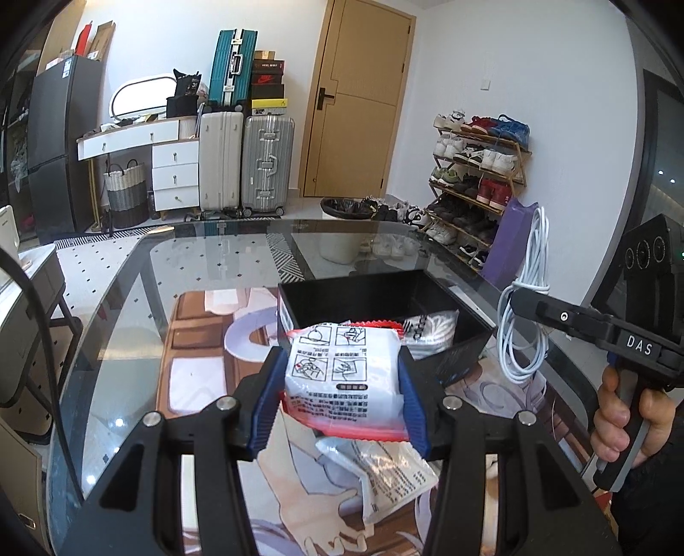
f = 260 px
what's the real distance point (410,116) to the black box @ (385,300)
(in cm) approximately 253.1 cm
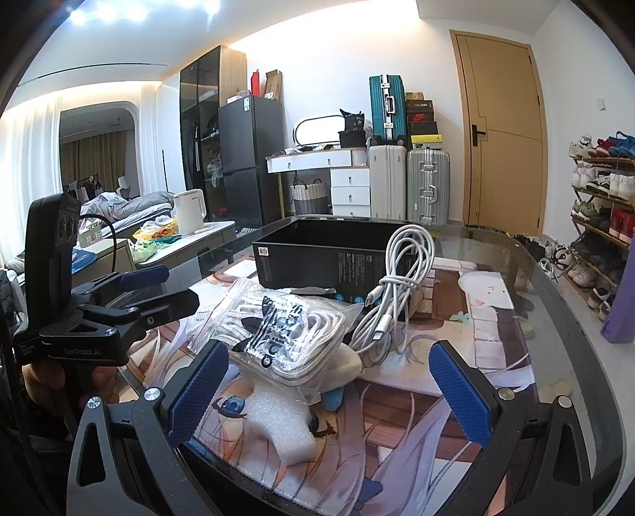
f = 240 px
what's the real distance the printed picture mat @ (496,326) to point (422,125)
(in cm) approximately 198.7 cm
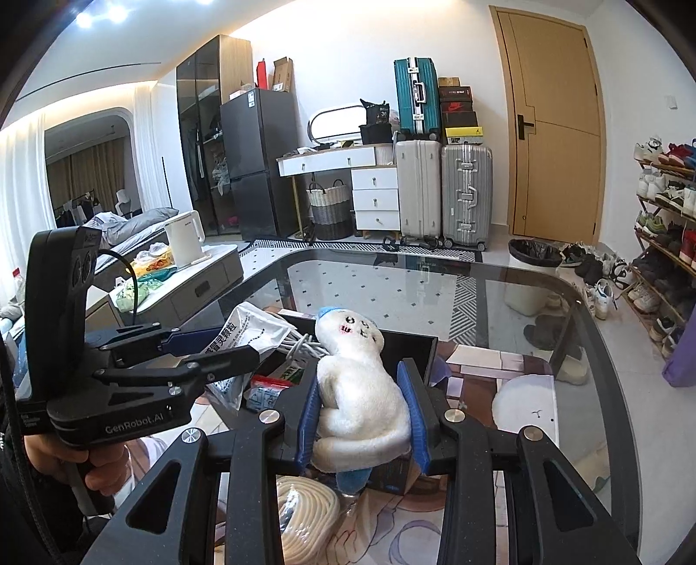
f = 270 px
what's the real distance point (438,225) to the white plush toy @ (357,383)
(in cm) approximately 185.7 cm
